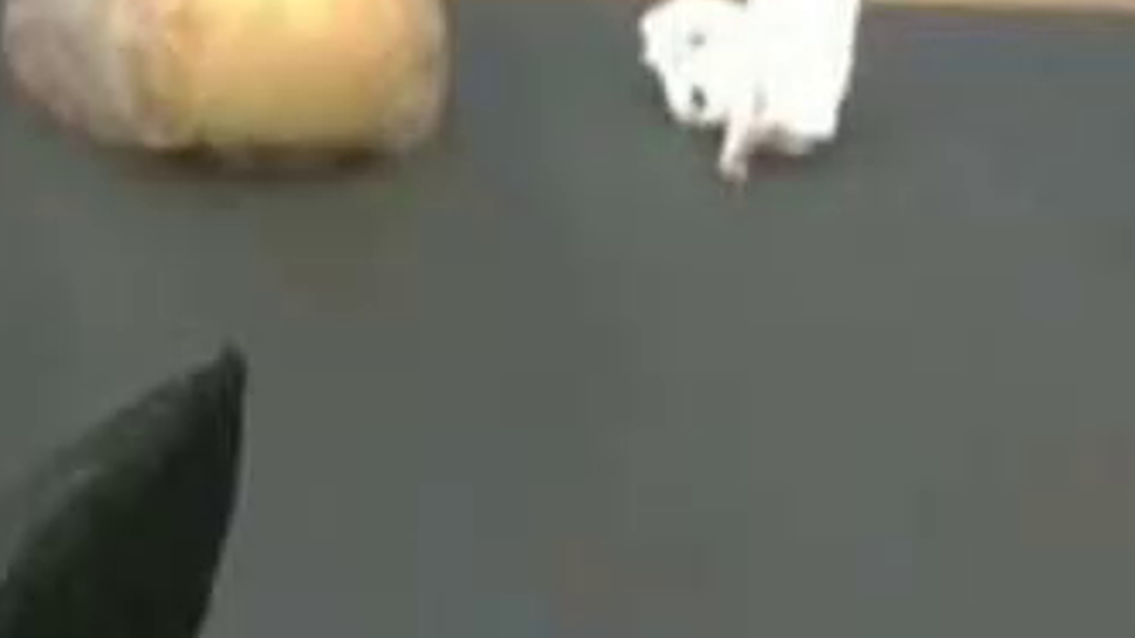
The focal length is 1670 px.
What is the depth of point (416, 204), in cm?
40.2
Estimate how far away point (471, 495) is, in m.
0.306
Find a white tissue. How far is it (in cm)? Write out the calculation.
Location: (752, 73)
Edges: (664, 90), (856, 52)
Size in the image = √((856 - 664)² + (90 - 52)²) = 196 px
Physical size ≈ 5.4 cm
Distance = focal length · physical size / size in the image = 1670 · 5.4 / 196 = 46.0 cm
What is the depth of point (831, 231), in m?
0.421
